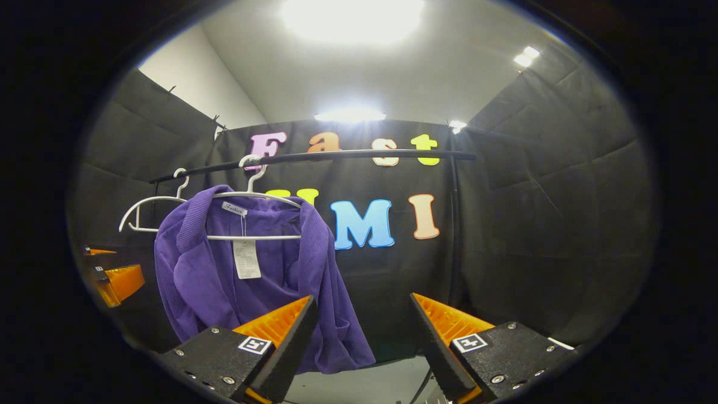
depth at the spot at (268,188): 4 ft
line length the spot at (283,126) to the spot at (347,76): 5 ft
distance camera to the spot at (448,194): 3 ft
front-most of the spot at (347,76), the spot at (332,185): The spot at (332,185)
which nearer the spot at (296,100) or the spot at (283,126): The spot at (283,126)
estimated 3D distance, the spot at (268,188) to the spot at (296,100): 7 ft
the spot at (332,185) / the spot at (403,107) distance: 8 ft
